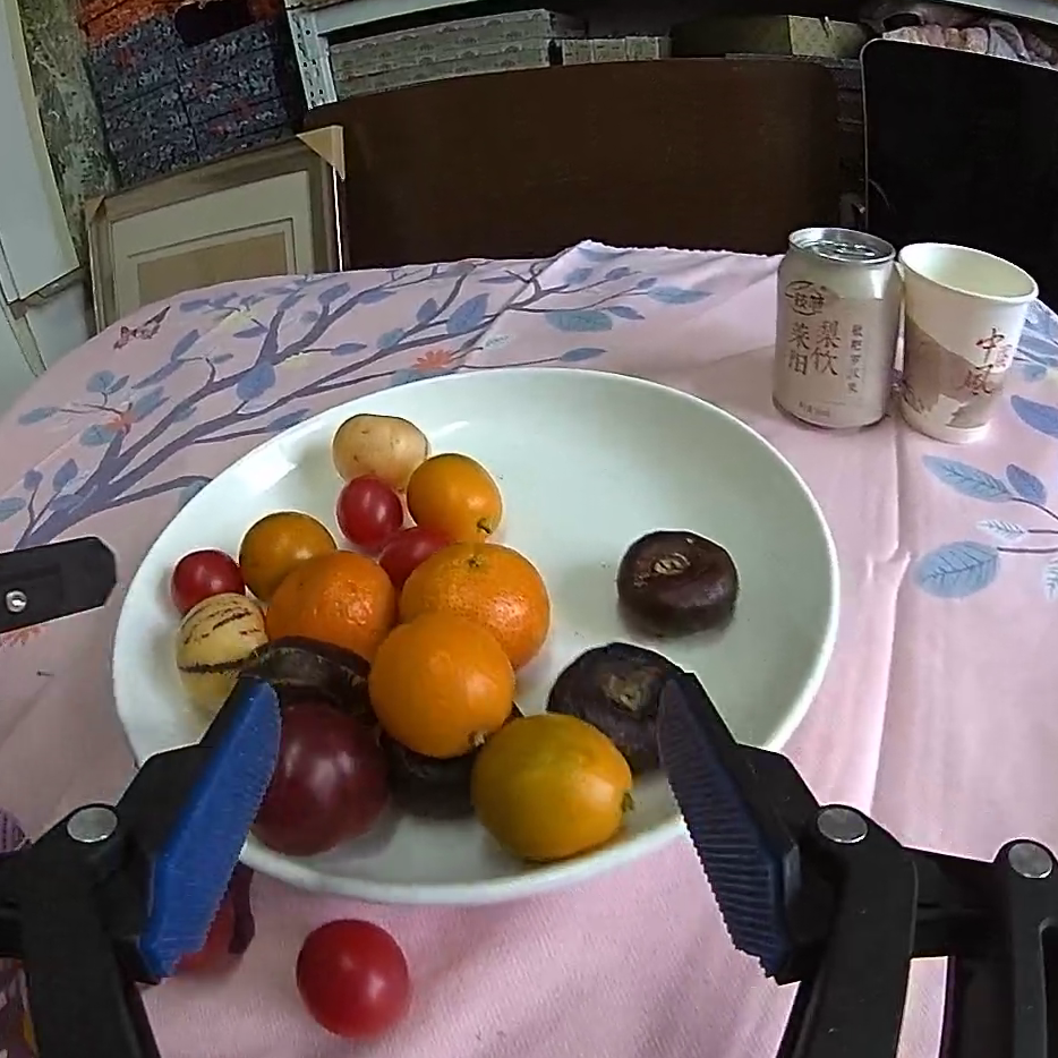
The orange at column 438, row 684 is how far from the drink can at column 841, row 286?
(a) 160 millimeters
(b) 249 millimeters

b

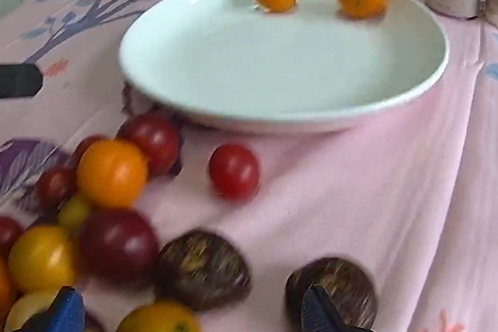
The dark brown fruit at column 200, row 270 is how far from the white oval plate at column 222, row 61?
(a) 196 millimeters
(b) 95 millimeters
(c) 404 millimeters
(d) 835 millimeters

a

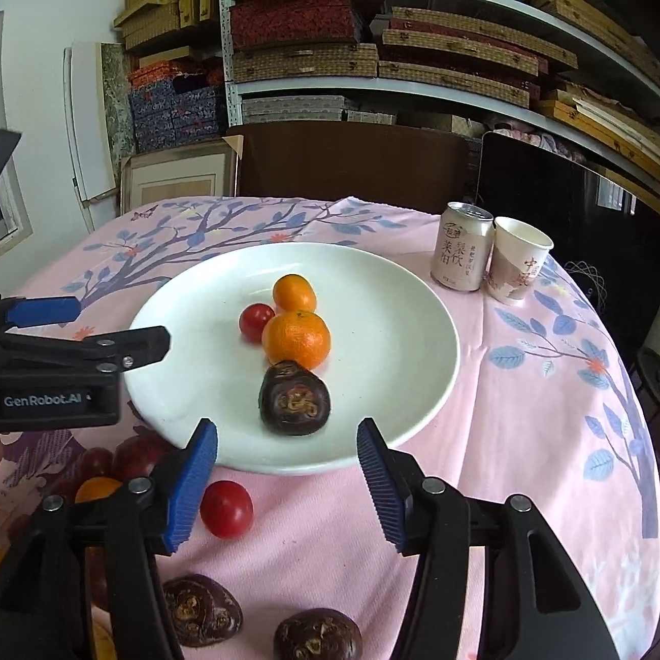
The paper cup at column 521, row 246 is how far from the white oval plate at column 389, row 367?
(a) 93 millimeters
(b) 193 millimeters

b

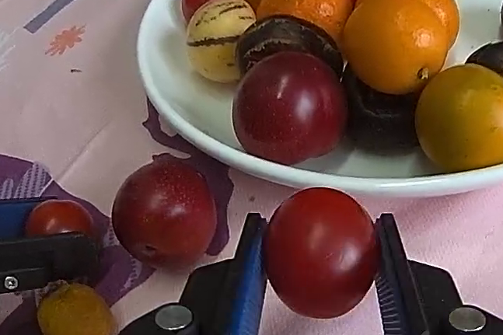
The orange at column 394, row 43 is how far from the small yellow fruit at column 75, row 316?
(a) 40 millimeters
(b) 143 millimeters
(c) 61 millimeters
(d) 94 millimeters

b

